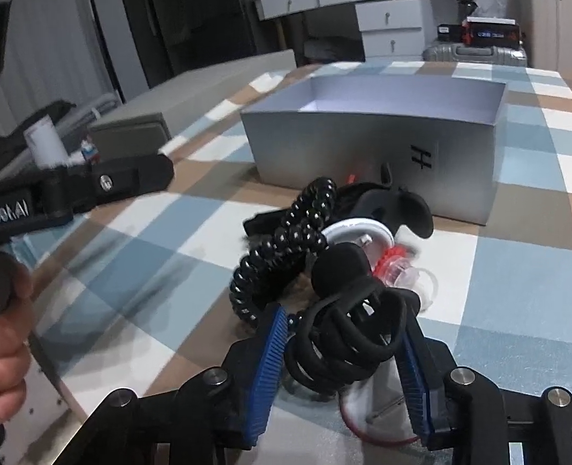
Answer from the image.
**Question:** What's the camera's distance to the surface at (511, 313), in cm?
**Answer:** About 12.1 cm.

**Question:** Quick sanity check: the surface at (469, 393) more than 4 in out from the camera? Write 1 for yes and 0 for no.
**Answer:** 0

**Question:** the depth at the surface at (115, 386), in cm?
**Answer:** About 15.0 cm.

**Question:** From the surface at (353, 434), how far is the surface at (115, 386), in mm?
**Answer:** About 127 mm.

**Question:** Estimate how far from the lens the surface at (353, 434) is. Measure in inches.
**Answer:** About 4.2 in.

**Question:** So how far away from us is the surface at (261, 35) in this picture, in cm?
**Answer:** About 181.7 cm.

